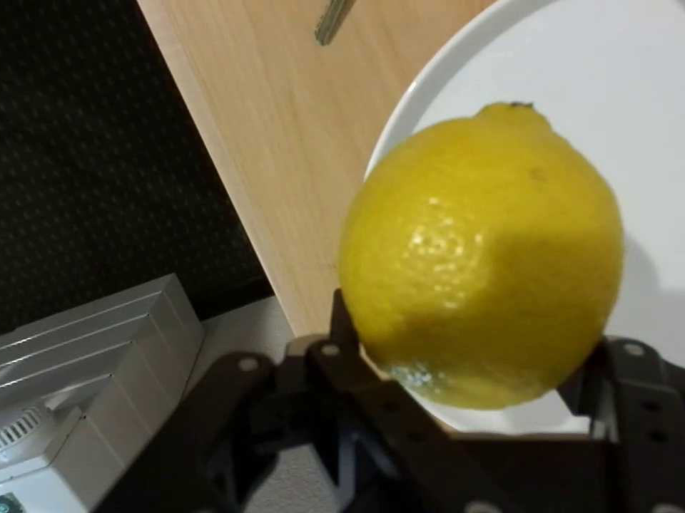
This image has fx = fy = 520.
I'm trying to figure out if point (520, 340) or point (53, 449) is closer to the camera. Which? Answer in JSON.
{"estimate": "point (520, 340)"}
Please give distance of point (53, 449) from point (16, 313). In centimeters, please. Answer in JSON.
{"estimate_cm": 70.7}
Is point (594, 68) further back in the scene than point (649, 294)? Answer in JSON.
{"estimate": false}
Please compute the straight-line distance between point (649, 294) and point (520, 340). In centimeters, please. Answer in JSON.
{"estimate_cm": 20.6}
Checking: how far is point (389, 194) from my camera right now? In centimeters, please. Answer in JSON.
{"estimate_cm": 12.2}
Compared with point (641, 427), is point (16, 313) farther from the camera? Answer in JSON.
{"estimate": true}
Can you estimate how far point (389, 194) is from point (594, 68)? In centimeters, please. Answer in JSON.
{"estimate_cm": 17.2}
